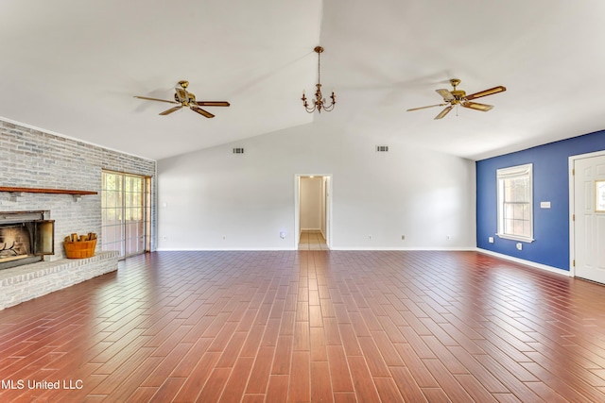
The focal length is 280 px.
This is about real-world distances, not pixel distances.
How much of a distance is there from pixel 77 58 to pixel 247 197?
4.69 m

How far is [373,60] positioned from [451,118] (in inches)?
91.1

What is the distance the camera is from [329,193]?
7.38m

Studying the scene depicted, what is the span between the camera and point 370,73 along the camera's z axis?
3.94 m

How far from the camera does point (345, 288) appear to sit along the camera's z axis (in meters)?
4.18

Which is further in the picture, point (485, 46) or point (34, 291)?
point (34, 291)

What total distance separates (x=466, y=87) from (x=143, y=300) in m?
5.12

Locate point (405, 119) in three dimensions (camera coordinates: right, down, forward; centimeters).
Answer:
(204, -163, 555)

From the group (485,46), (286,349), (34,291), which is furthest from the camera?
(34,291)

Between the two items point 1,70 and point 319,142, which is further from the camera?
point 319,142

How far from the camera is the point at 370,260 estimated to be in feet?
19.8

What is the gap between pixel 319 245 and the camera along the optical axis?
7910 millimetres

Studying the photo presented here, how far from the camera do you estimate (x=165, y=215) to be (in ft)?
23.7

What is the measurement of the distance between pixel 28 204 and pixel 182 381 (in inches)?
151

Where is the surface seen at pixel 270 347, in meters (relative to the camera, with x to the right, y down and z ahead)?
(-0.28, 1.30, 2.48)

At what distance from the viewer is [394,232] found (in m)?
7.25

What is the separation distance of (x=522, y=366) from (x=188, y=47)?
4.24 meters

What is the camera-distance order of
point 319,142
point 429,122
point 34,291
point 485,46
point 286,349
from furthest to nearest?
point 319,142 → point 429,122 → point 34,291 → point 485,46 → point 286,349

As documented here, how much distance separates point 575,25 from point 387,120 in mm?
3442

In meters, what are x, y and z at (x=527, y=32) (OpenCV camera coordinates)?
(2.10, -1.57, 2.60)

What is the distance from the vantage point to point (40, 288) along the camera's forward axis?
3771mm

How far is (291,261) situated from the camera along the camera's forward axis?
5.92m

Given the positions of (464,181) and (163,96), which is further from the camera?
(464,181)
